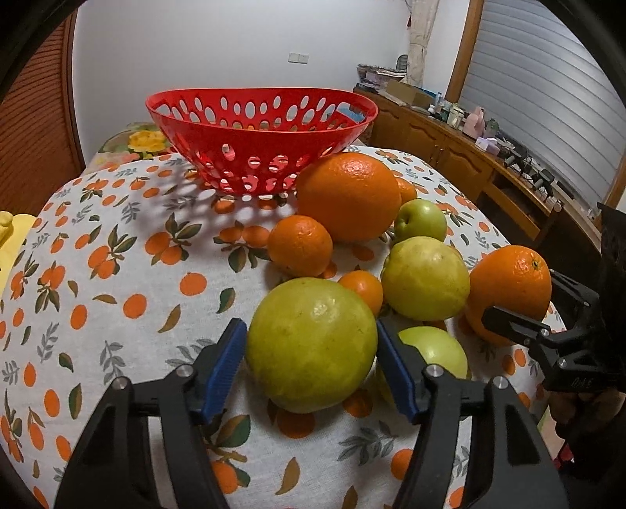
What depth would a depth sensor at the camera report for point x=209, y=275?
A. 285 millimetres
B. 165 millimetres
B
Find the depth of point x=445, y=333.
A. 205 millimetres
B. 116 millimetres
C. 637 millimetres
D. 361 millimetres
B
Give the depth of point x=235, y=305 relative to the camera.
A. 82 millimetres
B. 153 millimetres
B
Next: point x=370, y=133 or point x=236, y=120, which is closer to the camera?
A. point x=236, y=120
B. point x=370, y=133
A
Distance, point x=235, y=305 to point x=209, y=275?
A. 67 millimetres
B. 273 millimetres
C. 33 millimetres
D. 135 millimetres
C
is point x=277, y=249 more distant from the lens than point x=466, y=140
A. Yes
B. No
B
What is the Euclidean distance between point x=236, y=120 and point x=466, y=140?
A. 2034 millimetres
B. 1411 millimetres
B
